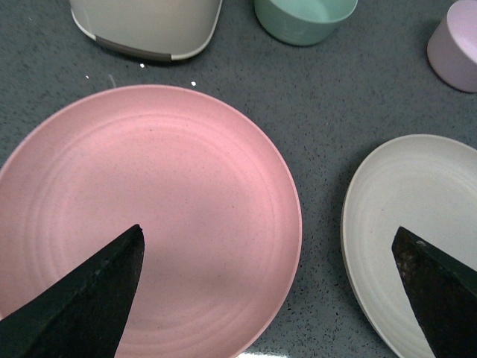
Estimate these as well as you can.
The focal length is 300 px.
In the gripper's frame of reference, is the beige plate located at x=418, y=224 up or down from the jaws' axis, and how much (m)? down by 0.107 meters
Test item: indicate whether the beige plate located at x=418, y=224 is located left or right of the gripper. right
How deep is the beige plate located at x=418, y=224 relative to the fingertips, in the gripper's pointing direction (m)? 0.145 meters
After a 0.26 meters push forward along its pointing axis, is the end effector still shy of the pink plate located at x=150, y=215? no
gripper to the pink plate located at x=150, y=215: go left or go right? left
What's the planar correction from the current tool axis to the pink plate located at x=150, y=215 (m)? left by 0.081 meters, then down by 0.075 meters
